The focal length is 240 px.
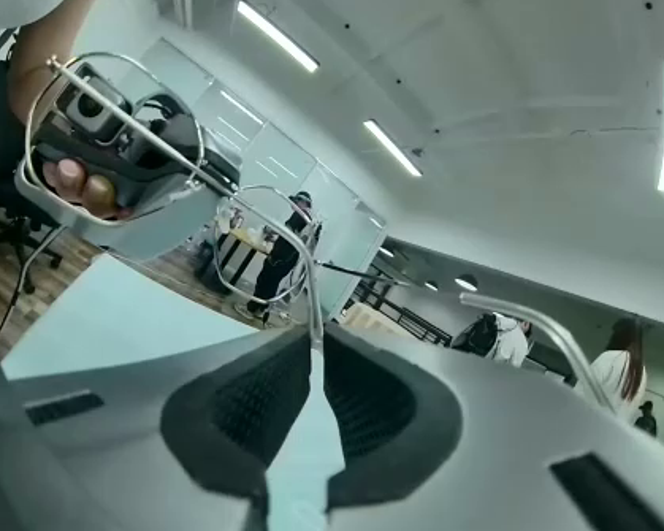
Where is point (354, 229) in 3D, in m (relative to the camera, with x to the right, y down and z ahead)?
(0.484, -0.775, 5.123)

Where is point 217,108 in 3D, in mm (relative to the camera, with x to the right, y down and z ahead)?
(-2055, -2734, 3379)

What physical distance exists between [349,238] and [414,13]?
162.70 inches

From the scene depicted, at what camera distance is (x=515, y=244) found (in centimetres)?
315.3

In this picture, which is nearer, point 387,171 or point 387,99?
point 387,99

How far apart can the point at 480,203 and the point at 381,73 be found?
2806 millimetres

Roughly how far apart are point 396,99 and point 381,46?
989 mm

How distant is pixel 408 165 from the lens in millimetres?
3481

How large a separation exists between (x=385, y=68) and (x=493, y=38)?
166.0 centimetres

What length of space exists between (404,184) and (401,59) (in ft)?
9.855

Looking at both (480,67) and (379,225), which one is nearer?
(480,67)

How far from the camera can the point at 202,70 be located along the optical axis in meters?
2.921

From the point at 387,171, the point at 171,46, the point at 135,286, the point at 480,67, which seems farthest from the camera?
the point at 387,171

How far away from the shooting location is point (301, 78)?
3.629 m

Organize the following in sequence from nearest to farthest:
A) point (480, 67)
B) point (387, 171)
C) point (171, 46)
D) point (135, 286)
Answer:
point (135, 286), point (480, 67), point (171, 46), point (387, 171)

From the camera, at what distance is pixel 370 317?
3220 millimetres

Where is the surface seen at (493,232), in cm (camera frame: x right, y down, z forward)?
(262.3, -43.3, 350.1)

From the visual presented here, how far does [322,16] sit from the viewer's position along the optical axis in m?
2.247

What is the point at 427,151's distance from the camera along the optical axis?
4082mm

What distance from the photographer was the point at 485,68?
1.935 metres

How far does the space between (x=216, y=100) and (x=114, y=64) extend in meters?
1.880

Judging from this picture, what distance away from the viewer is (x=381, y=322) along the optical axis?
10.269 ft

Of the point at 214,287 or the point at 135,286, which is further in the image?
the point at 214,287
